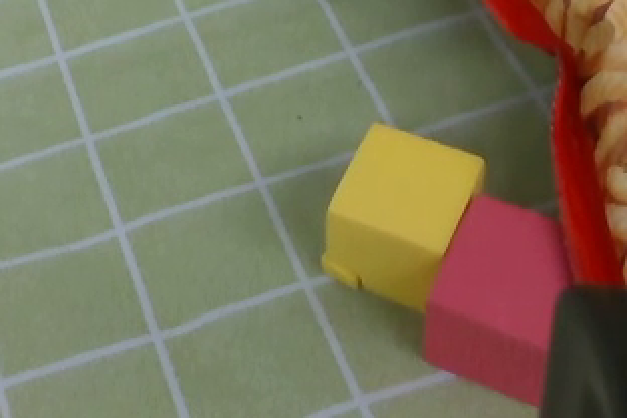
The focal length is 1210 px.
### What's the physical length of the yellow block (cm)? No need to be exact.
5 centimeters.

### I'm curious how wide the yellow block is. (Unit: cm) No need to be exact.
3 centimeters.

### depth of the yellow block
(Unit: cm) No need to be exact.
34 centimeters.

